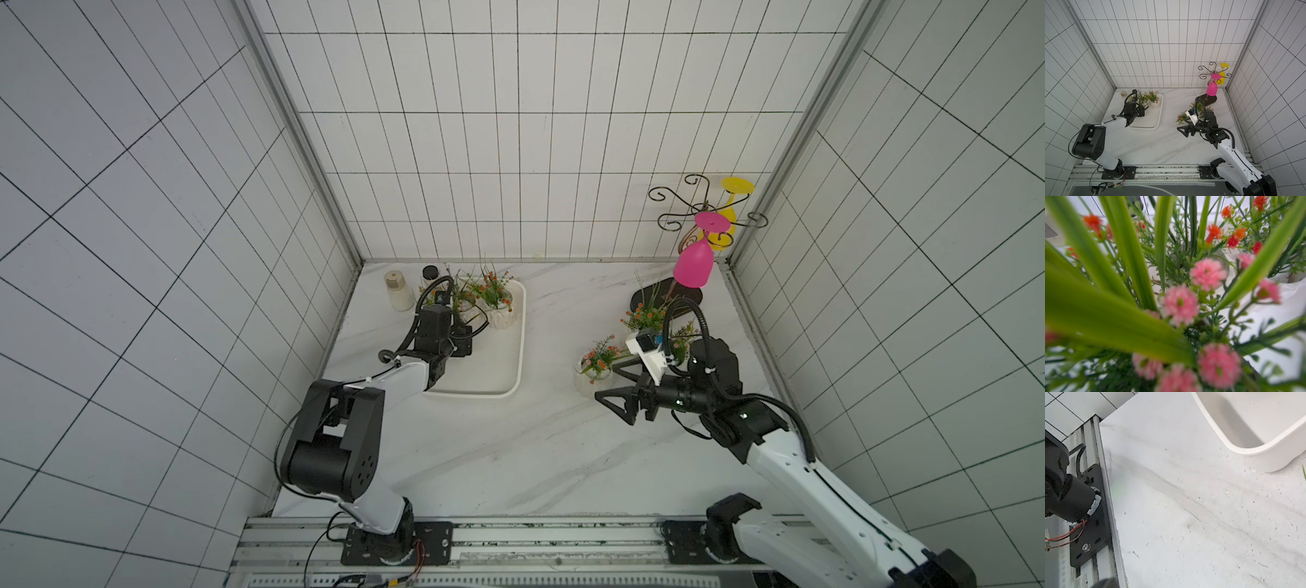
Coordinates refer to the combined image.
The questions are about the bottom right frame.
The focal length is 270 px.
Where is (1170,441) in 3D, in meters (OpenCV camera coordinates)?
(-0.008, -0.089, 0.531)

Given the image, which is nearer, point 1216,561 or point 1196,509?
point 1216,561

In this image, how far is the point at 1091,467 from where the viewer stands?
0.622 metres

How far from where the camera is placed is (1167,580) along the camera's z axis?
382mm

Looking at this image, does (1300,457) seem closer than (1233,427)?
Yes

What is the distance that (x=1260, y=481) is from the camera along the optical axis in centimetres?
36.2

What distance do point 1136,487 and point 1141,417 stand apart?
0.632ft

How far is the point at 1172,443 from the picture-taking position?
0.523 metres

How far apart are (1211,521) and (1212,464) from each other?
9.3 cm

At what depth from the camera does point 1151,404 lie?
25.43 inches

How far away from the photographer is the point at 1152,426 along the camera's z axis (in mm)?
594

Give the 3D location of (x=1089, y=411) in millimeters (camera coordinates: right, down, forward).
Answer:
(-216, -197, 766)

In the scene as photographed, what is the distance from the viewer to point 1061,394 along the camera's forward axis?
72.2cm

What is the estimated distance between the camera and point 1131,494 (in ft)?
1.699

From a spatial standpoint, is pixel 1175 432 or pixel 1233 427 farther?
pixel 1175 432

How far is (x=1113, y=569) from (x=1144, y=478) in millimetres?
146

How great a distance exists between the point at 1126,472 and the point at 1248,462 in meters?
0.258
